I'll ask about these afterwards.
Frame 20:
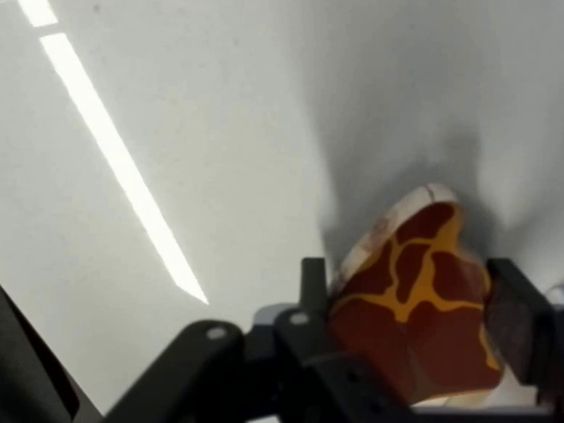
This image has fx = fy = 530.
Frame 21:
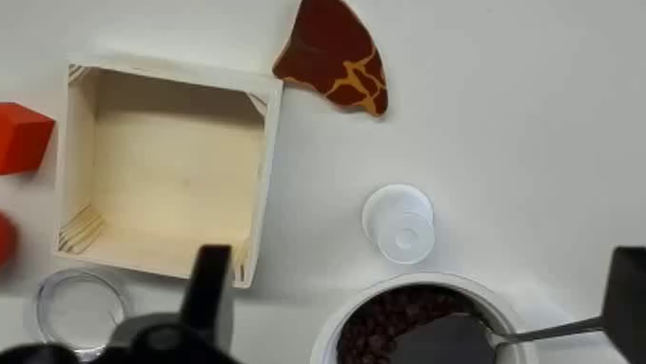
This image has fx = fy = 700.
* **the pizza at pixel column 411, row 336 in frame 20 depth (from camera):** 15.6 centimetres
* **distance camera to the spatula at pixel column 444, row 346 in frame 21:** 49.2 centimetres
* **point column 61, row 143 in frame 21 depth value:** 43.2 centimetres
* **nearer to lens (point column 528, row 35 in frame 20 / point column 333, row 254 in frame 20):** point column 528, row 35 in frame 20
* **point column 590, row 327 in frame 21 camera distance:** 48.6 centimetres
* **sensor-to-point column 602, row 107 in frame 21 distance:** 48.0 centimetres
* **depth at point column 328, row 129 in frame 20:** 15.2 centimetres
